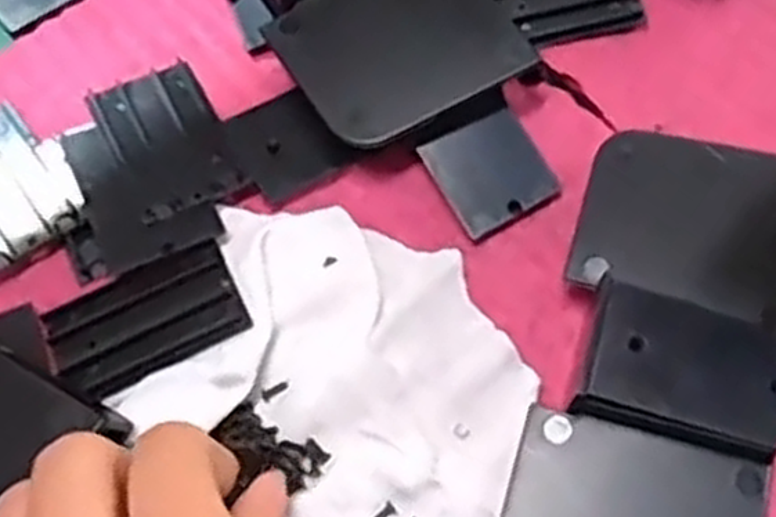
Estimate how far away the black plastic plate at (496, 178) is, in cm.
34.3
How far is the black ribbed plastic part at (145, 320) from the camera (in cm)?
30.9
